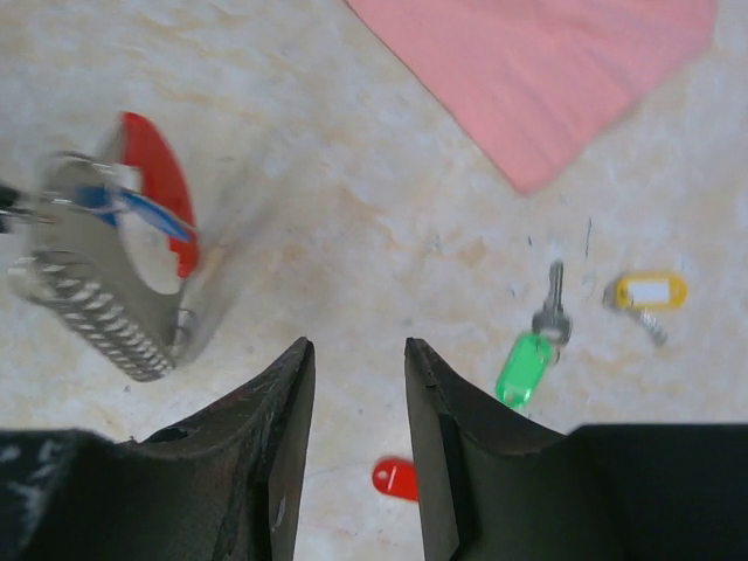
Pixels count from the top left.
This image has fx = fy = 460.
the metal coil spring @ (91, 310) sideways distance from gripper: Left: 10.1 cm
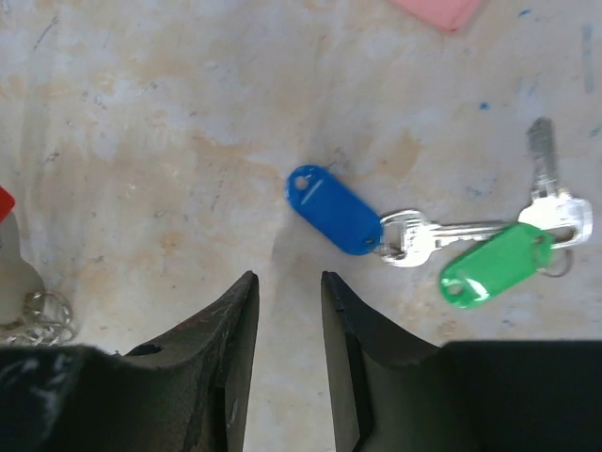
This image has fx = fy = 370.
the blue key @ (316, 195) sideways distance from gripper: Right: 1.1 cm
